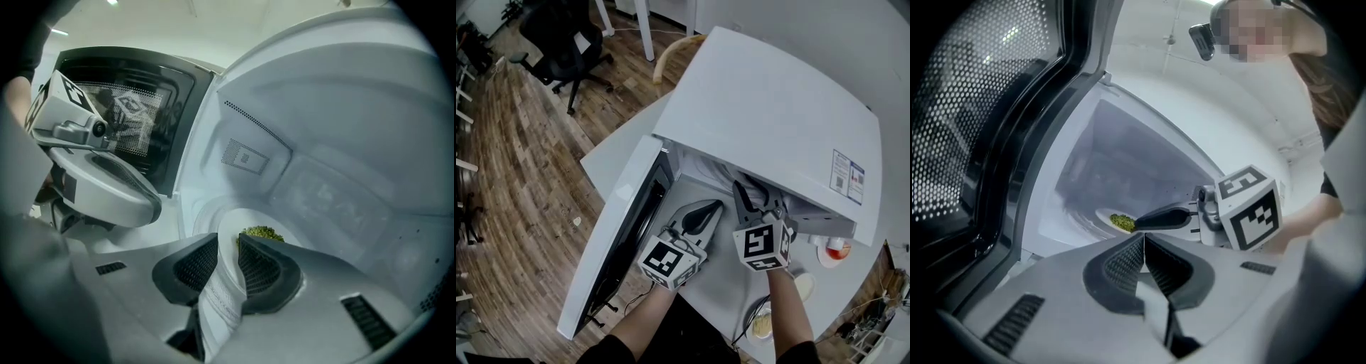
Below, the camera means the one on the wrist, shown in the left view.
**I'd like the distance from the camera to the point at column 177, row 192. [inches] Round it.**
Close to 8 inches.

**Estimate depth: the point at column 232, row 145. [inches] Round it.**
About 9 inches.

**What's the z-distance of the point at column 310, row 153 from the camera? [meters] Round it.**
About 0.22 meters from the camera.

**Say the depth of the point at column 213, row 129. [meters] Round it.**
Roughly 0.16 meters from the viewpoint.

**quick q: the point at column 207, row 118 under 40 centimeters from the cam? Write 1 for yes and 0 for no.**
1

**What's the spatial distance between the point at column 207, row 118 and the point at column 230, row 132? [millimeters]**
It comes to 55 millimeters.

